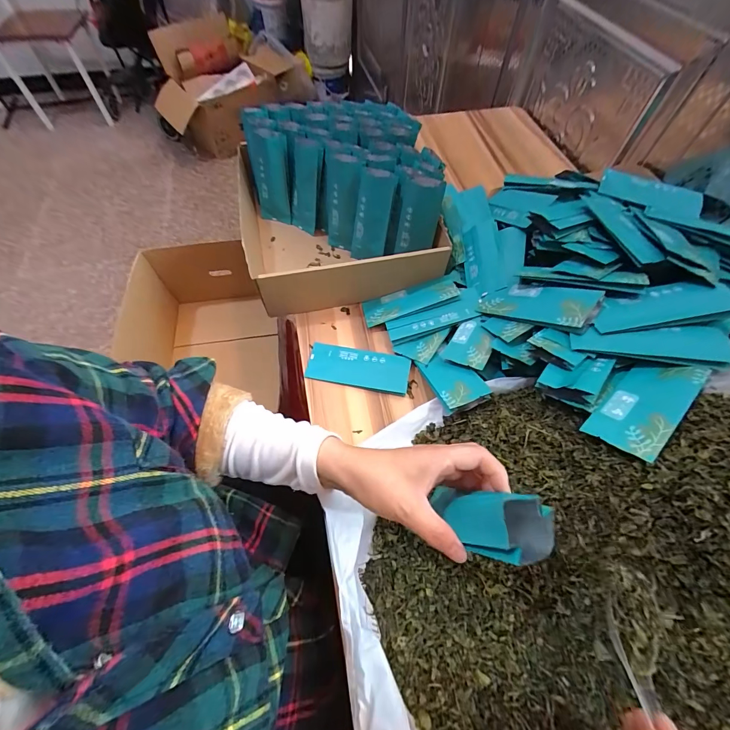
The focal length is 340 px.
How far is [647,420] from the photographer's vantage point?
0.303m

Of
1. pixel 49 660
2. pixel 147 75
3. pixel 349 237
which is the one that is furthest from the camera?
pixel 147 75

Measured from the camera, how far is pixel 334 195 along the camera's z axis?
52.4 cm

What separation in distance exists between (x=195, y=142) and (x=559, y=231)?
75.97 inches

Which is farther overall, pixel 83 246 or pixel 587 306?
pixel 83 246

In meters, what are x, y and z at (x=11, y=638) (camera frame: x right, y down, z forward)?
(-0.119, 0.092, 0.116)

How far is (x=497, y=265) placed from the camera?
486mm

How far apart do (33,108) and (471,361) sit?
2.616 meters

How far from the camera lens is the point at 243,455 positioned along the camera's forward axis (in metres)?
0.310

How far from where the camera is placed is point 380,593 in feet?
1.058

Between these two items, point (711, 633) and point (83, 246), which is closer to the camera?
point (711, 633)

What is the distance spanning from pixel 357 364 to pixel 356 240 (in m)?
0.212

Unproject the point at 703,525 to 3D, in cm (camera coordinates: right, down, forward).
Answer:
(24.3, 11.5, 24.7)

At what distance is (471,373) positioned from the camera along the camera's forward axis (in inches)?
16.83

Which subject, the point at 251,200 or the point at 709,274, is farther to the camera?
the point at 251,200

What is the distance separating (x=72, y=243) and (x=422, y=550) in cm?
187.2

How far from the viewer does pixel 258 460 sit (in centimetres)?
30.7

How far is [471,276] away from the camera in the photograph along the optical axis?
50.4cm

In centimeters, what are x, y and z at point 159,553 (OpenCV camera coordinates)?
(-11.2, 10.2, 18.7)

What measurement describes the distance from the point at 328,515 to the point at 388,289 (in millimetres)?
317

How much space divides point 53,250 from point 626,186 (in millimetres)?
1979

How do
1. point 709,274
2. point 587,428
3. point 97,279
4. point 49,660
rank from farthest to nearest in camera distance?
1. point 97,279
2. point 709,274
3. point 587,428
4. point 49,660

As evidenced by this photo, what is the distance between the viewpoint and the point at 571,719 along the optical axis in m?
0.258
